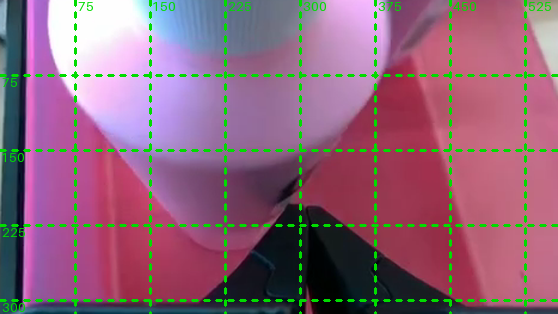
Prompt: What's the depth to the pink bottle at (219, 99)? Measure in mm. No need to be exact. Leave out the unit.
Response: 62

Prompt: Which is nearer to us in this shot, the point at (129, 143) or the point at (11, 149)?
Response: point at (129, 143)

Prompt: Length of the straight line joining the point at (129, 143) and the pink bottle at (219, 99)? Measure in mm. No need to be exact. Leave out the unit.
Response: 17

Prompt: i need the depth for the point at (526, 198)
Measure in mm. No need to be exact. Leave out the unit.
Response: 163

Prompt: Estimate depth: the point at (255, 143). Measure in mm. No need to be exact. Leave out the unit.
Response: 64

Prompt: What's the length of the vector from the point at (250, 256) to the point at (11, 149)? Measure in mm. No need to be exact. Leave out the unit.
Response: 145

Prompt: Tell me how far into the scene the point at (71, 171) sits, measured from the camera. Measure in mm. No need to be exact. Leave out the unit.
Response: 141

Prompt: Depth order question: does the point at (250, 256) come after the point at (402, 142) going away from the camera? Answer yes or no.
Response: No

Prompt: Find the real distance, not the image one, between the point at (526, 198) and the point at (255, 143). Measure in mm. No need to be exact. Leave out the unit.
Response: 147

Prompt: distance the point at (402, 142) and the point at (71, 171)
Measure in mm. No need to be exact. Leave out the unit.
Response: 155

